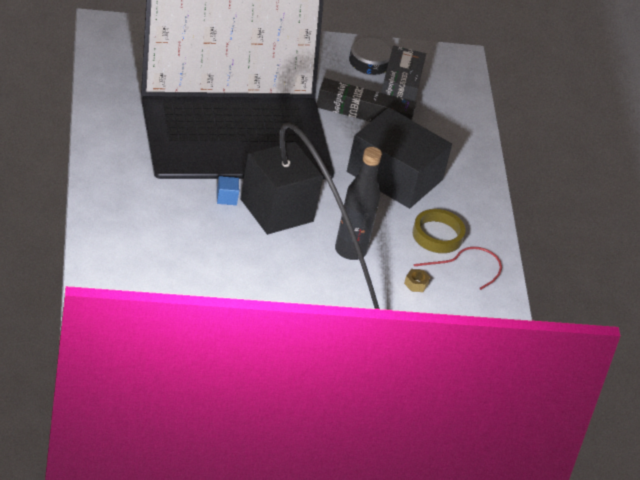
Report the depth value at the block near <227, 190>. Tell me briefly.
The estimated depth of the block near <227, 190> from the camera is 389 cm.

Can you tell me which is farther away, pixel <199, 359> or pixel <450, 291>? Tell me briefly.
Of the two, pixel <199, 359> and pixel <450, 291>, the farther is pixel <450, 291>.

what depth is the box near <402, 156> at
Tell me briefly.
The depth of the box near <402, 156> is 395 cm.

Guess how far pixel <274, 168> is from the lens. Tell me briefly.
Seen from the camera, pixel <274, 168> lies at a depth of 384 cm.

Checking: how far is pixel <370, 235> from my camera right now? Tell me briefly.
The distance from the camera to pixel <370, 235> is 384 cm.

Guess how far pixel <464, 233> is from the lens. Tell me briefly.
The camera sees pixel <464, 233> at a depth of 393 cm.

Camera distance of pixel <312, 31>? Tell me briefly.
Pixel <312, 31> is at a depth of 411 cm.

